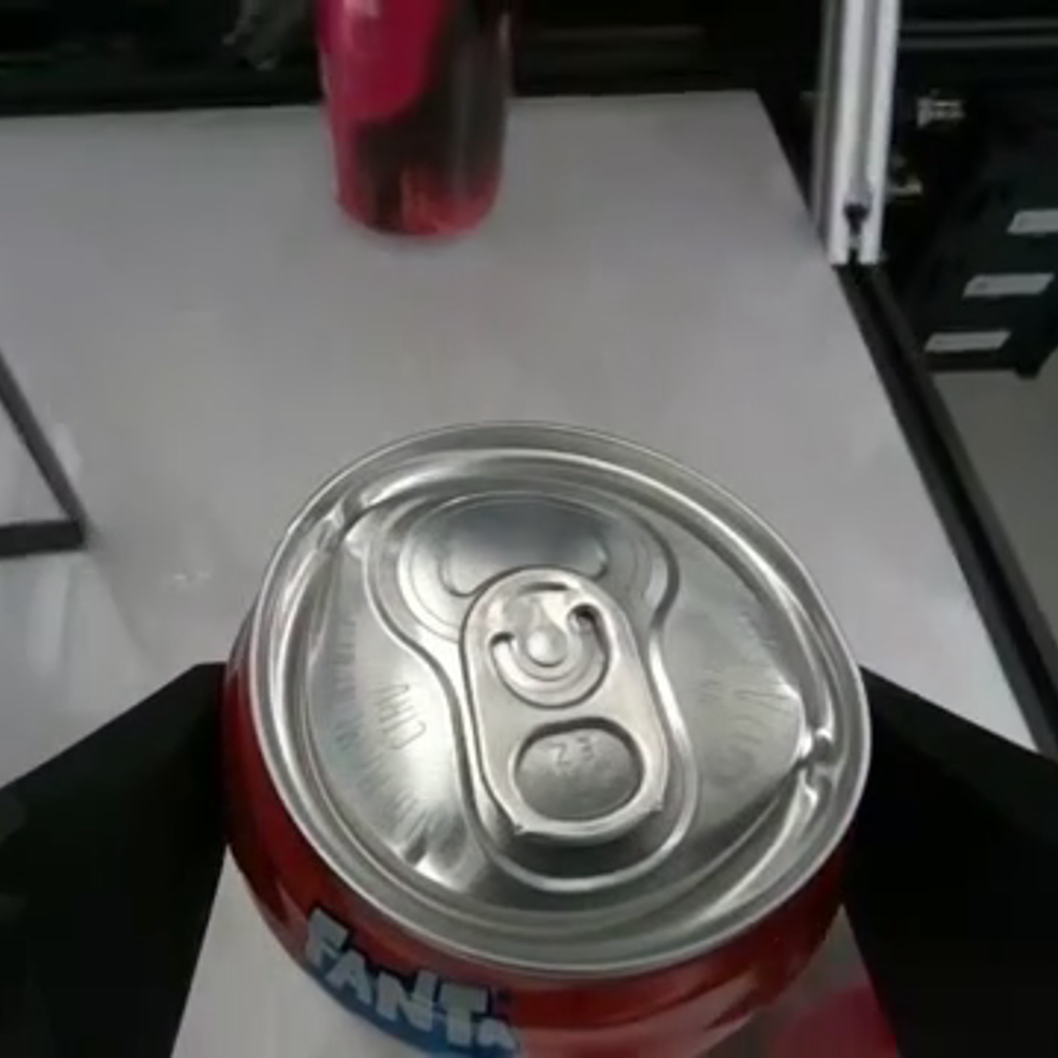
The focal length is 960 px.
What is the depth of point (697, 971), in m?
0.073
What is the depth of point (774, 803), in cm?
7.8
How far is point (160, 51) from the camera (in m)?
0.396
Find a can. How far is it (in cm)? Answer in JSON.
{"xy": [412, 54], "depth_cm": 29.3}
